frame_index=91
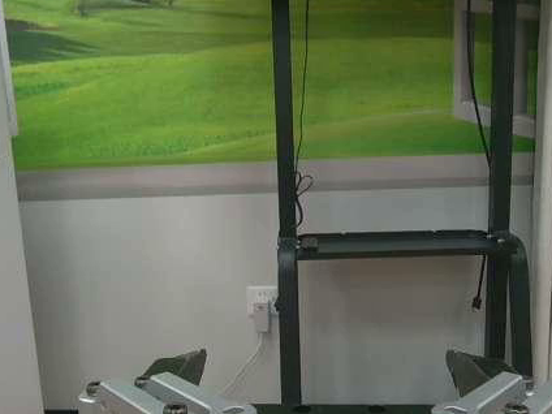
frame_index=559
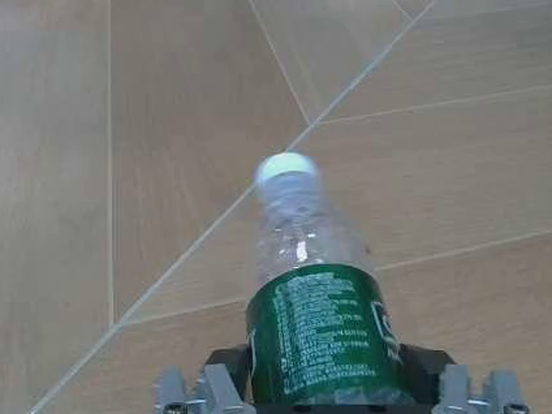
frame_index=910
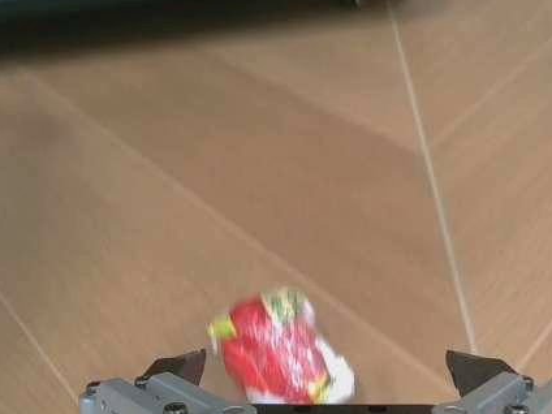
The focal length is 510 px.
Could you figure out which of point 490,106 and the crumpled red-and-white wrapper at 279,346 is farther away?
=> Point 490,106
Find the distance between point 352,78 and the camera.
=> Approximately 0.45m
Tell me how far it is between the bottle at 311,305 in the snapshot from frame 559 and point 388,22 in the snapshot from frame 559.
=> Approximately 0.39m
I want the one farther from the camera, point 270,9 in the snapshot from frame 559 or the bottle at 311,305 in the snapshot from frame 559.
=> Point 270,9 in the snapshot from frame 559
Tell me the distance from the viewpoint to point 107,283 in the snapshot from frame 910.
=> Approximately 0.33m
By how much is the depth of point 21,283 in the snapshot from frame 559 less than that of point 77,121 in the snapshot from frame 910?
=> 0.18m
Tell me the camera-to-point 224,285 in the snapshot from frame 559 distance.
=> Approximately 0.27m
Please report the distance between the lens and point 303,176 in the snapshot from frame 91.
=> Approximately 1.36m
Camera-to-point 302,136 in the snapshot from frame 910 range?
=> Approximately 0.41m
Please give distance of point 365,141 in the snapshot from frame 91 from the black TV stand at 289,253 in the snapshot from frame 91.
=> Approximately 0.39m
